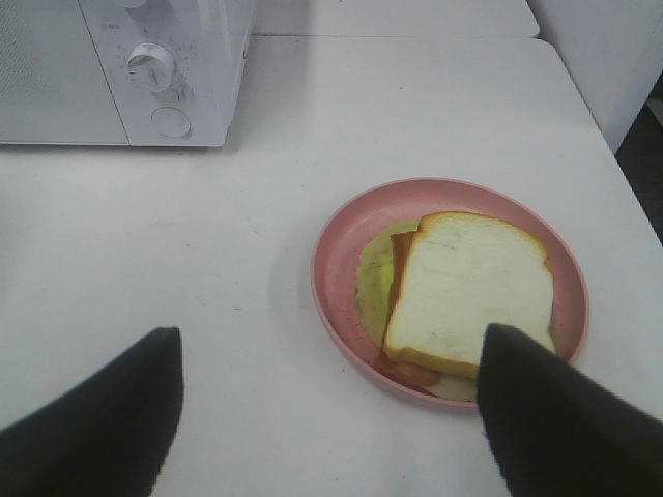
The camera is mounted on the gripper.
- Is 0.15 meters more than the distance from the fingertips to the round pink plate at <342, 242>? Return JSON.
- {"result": false}
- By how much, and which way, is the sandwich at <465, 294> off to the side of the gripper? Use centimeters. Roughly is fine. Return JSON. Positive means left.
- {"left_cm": -10}
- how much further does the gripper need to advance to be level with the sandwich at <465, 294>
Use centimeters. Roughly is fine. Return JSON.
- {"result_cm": 22}
